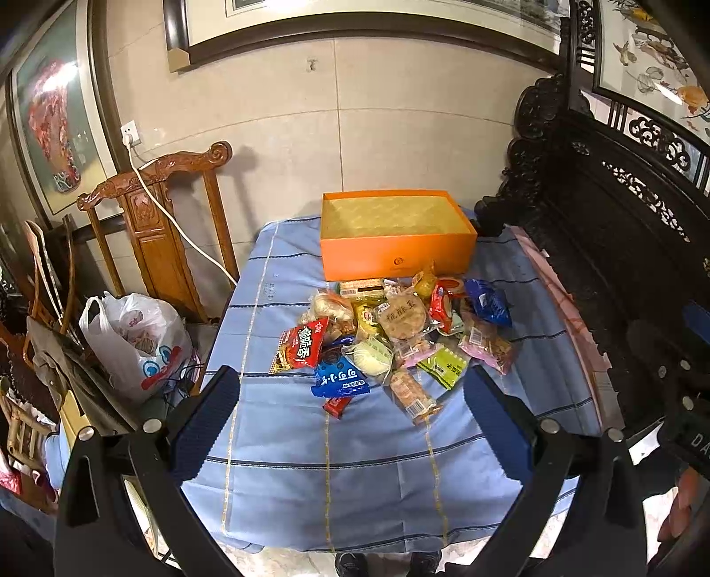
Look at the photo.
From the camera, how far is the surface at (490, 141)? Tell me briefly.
It's roughly 60.7 centimeters from the lens.
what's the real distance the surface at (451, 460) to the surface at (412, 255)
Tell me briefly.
Best guess: 40.3 centimeters.
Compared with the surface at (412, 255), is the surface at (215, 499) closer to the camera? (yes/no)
Yes
